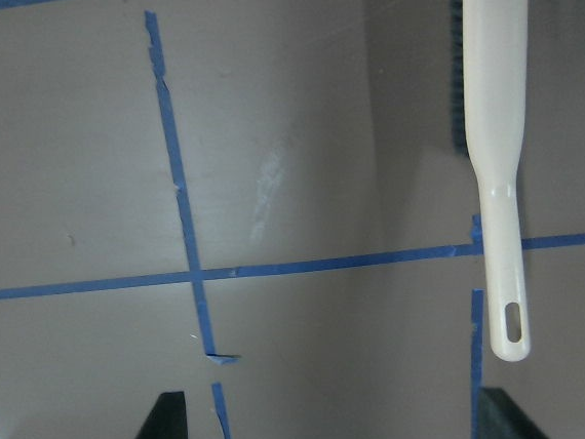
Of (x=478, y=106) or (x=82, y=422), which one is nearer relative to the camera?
(x=478, y=106)

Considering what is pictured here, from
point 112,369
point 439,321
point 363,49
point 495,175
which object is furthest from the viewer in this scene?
point 112,369

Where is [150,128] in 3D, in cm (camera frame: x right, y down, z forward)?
(-11.2, -7.1, 38.0)

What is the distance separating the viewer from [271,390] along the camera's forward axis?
452 millimetres

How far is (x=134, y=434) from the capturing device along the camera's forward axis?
0.47m

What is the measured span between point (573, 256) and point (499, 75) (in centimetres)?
19.0

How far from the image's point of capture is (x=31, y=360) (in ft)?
1.48

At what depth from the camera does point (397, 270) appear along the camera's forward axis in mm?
410

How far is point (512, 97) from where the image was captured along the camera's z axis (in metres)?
0.31

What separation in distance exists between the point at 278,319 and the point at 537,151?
25.5cm

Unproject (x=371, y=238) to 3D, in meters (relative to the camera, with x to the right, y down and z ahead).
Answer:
(0.066, 0.016, 0.402)

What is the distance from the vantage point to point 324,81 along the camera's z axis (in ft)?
1.20

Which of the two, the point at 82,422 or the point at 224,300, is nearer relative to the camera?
the point at 224,300

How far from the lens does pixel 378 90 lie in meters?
0.36

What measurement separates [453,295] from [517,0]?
23.1 centimetres

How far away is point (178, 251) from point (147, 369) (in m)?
0.12

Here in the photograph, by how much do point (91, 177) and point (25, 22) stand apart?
0.12 m

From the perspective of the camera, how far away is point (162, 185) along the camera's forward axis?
394 millimetres

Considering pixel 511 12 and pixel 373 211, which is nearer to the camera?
pixel 511 12

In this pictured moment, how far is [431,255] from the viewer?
0.40 meters

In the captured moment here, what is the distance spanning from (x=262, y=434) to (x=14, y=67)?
38.8 cm

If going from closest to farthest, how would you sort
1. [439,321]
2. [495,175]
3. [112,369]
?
[495,175]
[439,321]
[112,369]

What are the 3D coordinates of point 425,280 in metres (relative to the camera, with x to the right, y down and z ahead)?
(0.114, 0.052, 0.410)
